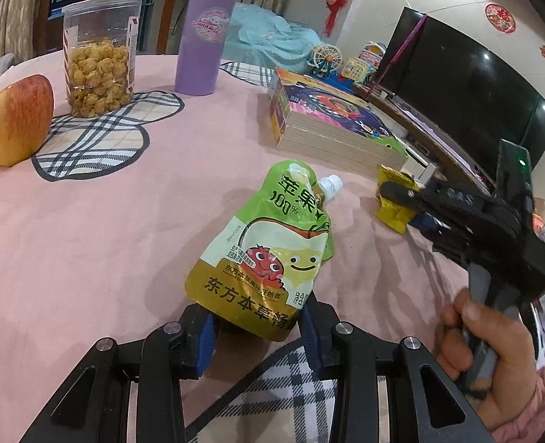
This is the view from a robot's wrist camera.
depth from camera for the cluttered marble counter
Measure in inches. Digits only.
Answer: Can't see any cluttered marble counter
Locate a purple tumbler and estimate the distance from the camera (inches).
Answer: <202, 36>, 8.6 inches
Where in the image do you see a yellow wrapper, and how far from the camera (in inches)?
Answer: <394, 207>, 7.9 inches
